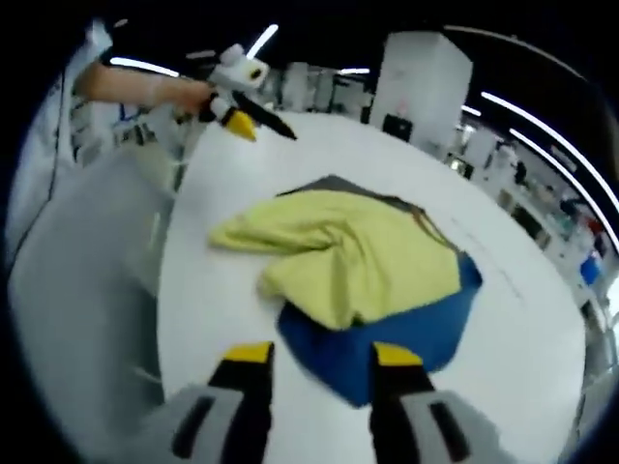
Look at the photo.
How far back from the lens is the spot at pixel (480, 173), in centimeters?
About 159.4 centimeters
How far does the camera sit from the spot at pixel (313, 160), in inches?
About 20.4 inches
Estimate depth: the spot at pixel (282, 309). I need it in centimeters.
About 19.6 centimeters
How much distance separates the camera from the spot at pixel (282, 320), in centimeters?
About 18.7 centimeters
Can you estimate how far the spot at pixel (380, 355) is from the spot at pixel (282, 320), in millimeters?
About 118 millimeters
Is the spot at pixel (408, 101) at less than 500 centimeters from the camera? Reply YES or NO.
YES
